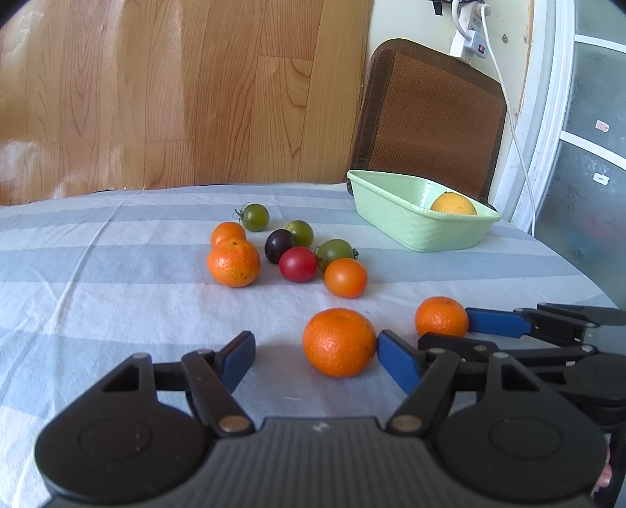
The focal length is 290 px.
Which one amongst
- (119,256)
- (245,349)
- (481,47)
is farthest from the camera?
(481,47)

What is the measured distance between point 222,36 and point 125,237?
13.38 inches

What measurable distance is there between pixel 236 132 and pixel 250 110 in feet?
0.143

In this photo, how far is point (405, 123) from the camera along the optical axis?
47.2cm

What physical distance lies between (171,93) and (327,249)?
36.9cm

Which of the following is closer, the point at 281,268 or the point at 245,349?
the point at 245,349

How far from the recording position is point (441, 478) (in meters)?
0.040

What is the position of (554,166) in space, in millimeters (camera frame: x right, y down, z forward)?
(546, -240, 485)

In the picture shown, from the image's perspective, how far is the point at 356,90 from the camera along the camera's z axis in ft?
1.405

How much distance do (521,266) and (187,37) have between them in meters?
0.597

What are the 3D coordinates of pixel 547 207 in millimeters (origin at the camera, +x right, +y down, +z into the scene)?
(541, -147, 530)

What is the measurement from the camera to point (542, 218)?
0.549 meters

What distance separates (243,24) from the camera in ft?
1.049

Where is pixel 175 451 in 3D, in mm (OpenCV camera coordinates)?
(-30, 38, 46)

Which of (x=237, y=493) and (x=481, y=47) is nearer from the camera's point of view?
(x=237, y=493)

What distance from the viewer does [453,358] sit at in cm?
9.3

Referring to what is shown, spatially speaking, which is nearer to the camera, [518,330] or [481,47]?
[518,330]

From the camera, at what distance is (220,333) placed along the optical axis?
16.9cm

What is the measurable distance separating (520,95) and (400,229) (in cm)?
60.3

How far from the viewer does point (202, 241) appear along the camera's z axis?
261mm

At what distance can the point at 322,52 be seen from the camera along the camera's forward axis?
377 millimetres

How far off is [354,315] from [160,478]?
0.424ft

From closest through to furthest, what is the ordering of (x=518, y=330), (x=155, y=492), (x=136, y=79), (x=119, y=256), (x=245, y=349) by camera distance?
(x=155, y=492) → (x=245, y=349) → (x=518, y=330) → (x=119, y=256) → (x=136, y=79)
